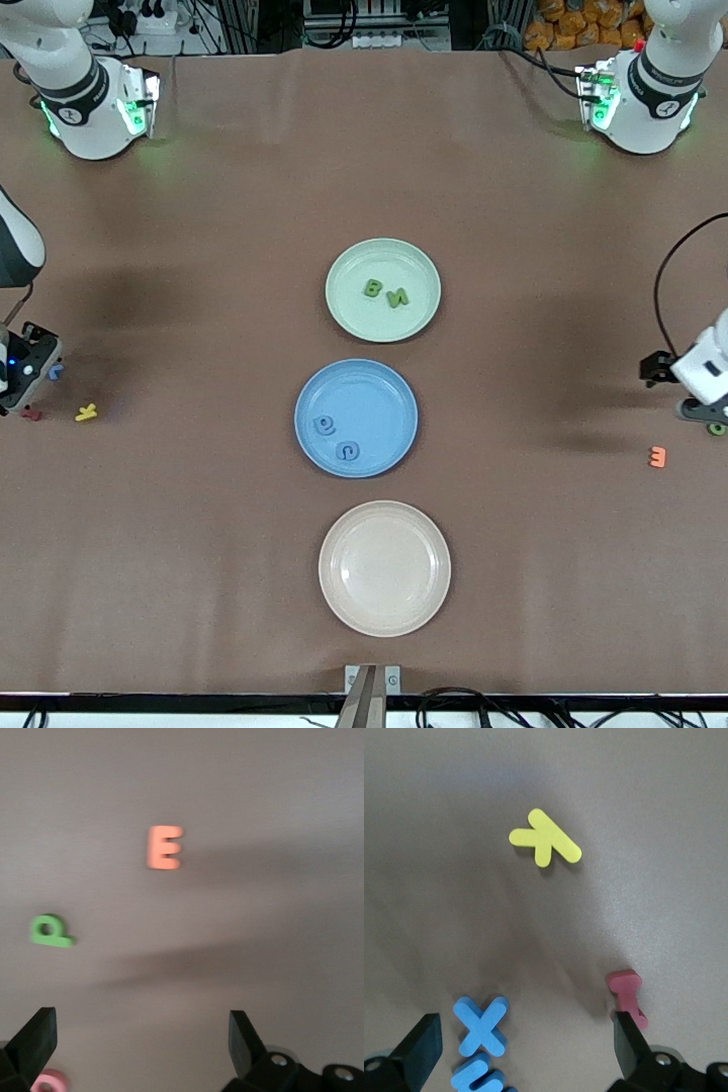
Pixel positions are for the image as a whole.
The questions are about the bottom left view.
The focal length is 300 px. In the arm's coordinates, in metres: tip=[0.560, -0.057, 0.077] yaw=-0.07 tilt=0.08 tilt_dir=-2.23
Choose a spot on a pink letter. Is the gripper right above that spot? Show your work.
Pink letter: at (51, 1081)
Spot straight below the gripper: (153, 971)
Offset right in the image ≈ -0.098 m
Offset up in the image ≈ -0.107 m
Image right, in the arm's axes = (cos(yaw), sin(yaw)) = (cos(-0.07), sin(-0.07)) = (0.998, -0.070)
Image up, in the arm's axes = (-sin(yaw), cos(yaw)) = (0.070, 0.998)
Move = offset right × image right + offset up × image up = -0.098 × (0.998, -0.070) + (-0.107) × (0.070, 0.998) = (-0.105, -0.100) m
Goal = tip + move = (0.560, -0.057) + (-0.105, -0.100) = (0.455, -0.157) m
Distance to move = √((-0.105)² + (-0.100)²) = 0.145 m
Lined up (within 0.02 m)? 0.145 ≥ 0.02, so no
